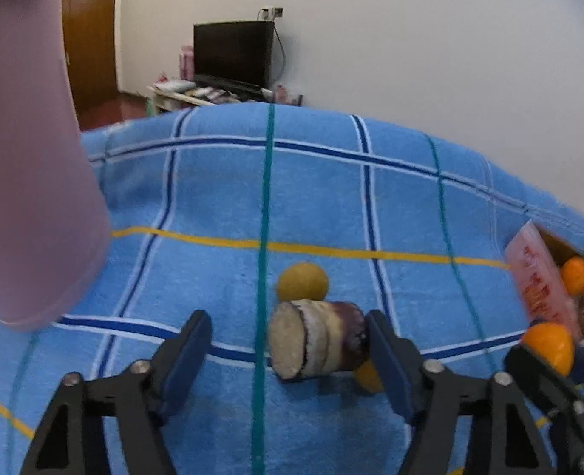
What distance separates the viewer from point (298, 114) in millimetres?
208

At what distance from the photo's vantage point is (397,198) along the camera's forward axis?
20.0 cm

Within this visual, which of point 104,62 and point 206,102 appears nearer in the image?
point 206,102

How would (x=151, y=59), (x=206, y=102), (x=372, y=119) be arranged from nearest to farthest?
(x=372, y=119)
(x=206, y=102)
(x=151, y=59)

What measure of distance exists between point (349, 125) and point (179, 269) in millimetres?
179

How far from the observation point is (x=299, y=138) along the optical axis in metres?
0.20

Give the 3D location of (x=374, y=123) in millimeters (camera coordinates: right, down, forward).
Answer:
(78, -108, 220)

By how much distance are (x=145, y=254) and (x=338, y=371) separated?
0.13 metres

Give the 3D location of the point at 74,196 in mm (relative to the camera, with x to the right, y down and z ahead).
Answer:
(-129, -26, 113)

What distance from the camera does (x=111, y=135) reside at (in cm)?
19.5

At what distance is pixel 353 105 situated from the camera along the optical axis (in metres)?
1.25

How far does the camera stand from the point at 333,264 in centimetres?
17.1

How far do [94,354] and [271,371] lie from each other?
92 mm

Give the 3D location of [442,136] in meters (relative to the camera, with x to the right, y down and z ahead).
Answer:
(0.727, -0.494, 1.042)

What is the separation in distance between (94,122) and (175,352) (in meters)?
3.57

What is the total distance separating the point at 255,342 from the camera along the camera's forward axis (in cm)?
12.2

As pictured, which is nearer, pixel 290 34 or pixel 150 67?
pixel 290 34

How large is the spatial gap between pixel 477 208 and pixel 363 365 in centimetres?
21.1

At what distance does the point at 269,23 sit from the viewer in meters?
1.11

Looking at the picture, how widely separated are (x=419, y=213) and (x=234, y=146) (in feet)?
0.52

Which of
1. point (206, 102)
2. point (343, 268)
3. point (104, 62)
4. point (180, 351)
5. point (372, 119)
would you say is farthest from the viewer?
point (104, 62)

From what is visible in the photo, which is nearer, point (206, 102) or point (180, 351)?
point (180, 351)

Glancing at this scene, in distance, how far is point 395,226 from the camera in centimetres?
19.3
